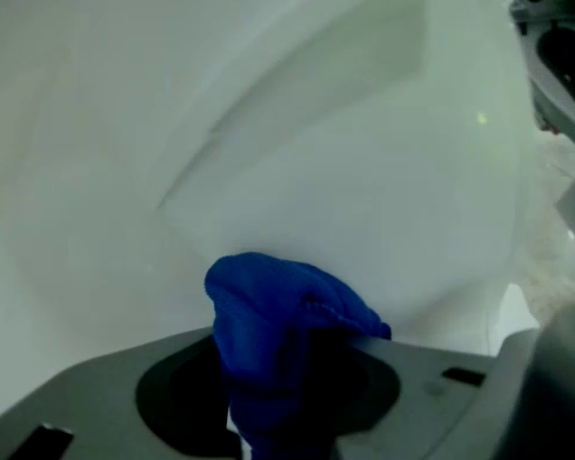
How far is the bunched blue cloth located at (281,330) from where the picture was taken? Around 7.8 cm
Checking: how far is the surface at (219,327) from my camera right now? Around 7.1 cm
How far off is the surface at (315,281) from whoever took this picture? Around 8.8 cm
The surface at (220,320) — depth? Around 7.3 cm
